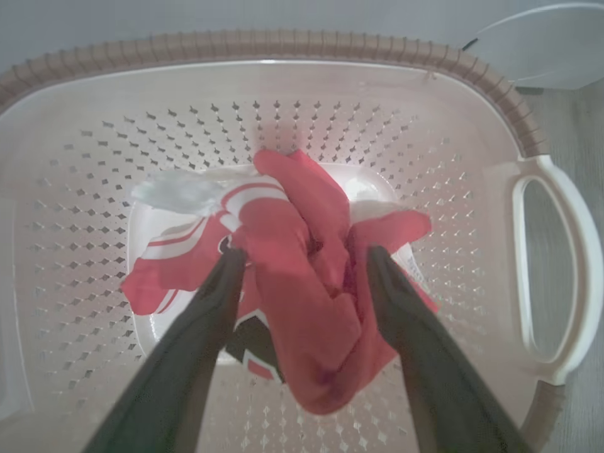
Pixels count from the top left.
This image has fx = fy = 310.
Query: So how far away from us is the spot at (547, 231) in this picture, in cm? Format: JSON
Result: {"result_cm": 34.8}
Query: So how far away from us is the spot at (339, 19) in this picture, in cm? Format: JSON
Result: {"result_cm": 22.7}
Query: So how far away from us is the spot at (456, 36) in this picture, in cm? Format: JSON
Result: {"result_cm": 25.3}
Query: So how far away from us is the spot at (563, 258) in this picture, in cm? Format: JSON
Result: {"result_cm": 35.0}
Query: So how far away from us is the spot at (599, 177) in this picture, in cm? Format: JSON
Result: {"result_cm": 36.0}
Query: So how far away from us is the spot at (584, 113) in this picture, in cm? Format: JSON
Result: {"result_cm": 36.0}
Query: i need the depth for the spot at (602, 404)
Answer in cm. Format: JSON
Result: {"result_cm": 35.1}
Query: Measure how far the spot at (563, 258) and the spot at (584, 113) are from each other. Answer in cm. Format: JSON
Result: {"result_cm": 18.4}
